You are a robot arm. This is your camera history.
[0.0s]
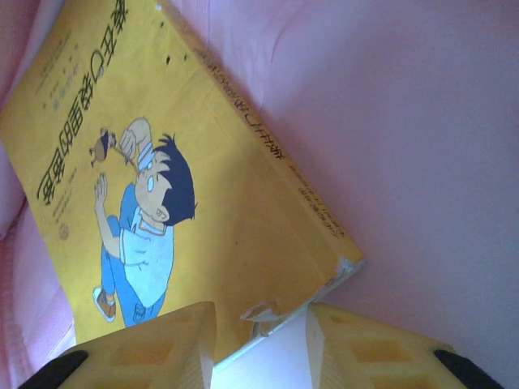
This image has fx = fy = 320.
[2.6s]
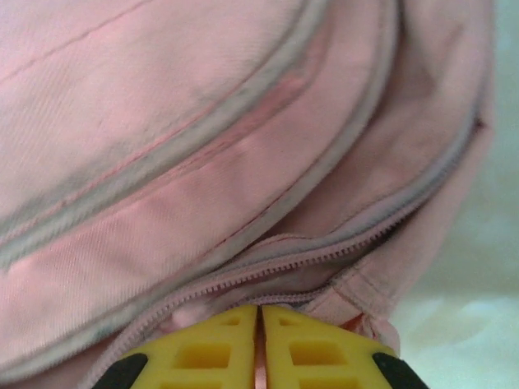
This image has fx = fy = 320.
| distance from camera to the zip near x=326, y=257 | 10.0 centimeters. |
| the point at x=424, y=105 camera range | 10.8 centimeters. |
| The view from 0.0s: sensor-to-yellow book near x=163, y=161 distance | 13.4 centimeters. |
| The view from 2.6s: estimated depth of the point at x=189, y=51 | 11.7 centimeters. |
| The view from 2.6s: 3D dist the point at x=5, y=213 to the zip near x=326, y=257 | 12.0 centimeters. |
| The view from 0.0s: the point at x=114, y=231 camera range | 14.9 centimeters. |
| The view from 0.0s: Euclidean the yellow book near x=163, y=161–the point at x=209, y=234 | 4.0 centimeters. |
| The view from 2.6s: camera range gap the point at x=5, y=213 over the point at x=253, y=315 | 4.0 centimeters. |
